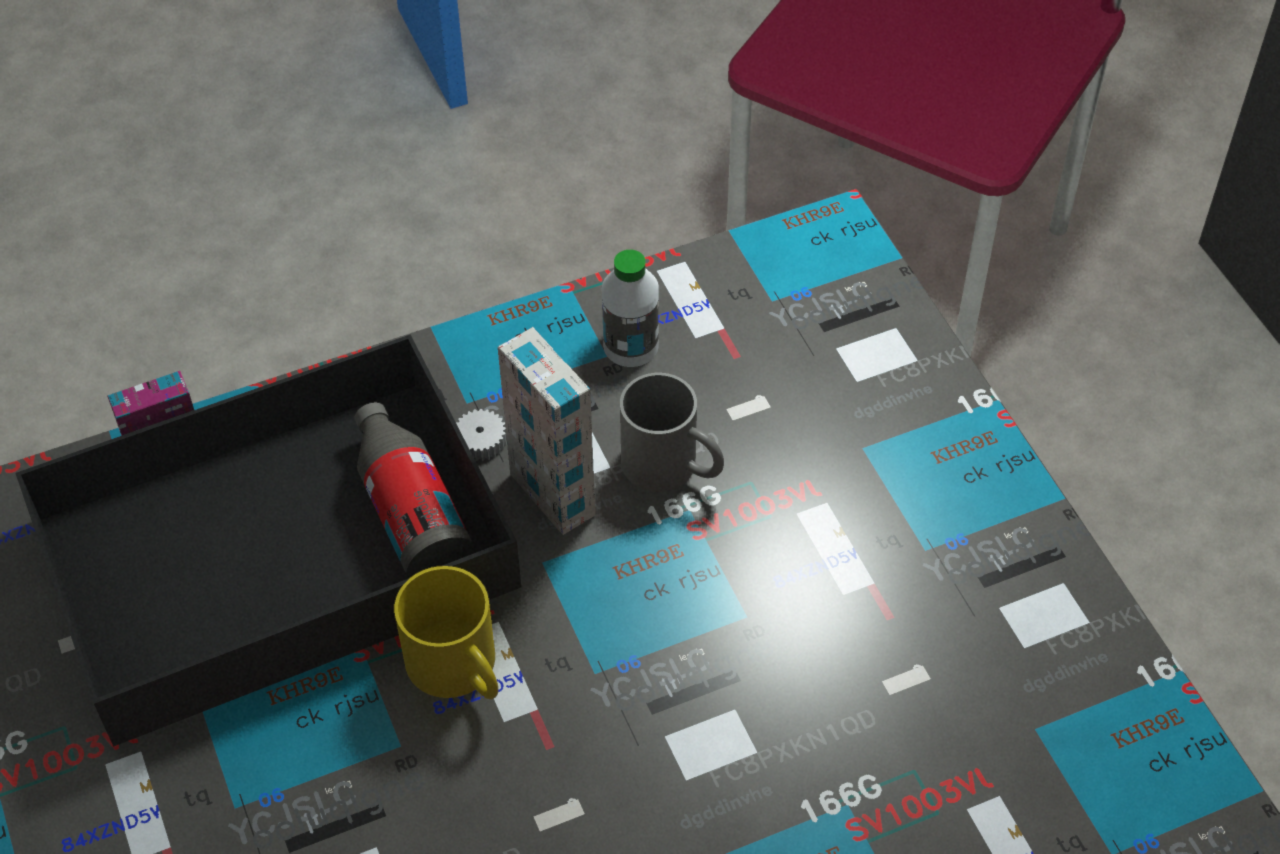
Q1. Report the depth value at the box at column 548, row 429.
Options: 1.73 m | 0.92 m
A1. 1.73 m

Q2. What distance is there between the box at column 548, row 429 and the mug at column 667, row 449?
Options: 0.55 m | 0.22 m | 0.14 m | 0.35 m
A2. 0.14 m

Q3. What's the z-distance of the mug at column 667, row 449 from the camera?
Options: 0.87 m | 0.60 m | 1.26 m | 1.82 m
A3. 1.82 m

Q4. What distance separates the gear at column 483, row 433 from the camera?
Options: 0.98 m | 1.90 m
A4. 1.90 m

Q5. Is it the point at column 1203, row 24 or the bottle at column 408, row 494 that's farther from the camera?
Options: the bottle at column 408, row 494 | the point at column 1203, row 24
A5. the point at column 1203, row 24

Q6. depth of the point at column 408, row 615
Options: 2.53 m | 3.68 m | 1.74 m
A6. 1.74 m

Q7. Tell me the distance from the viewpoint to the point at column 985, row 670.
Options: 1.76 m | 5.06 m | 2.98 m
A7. 1.76 m

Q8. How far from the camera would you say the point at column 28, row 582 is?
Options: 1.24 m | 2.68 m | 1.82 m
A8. 1.82 m

